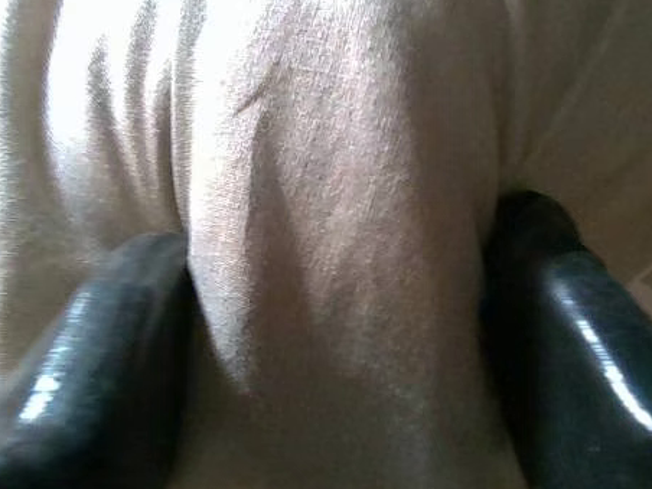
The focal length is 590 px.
By my estimate, the bunched beige fabric at pixel (331, 231) is 73 millimetres from the camera.
The scene depth at point (140, 302) is 69 millimetres.
Measured from the camera, point (475, 388) is 76 millimetres away.
Along the camera's viewing axis, point (439, 214) is 72 millimetres out.
Straight-line distance, point (563, 310) to the bunched beige fabric at pixel (331, 231): 29 millimetres.
Measured from the camera, point (81, 64) is 96 millimetres away.
Point (563, 310) has a depth from the camera of 65 millimetres.
The distance between the lens and point (260, 433) is 79 millimetres.
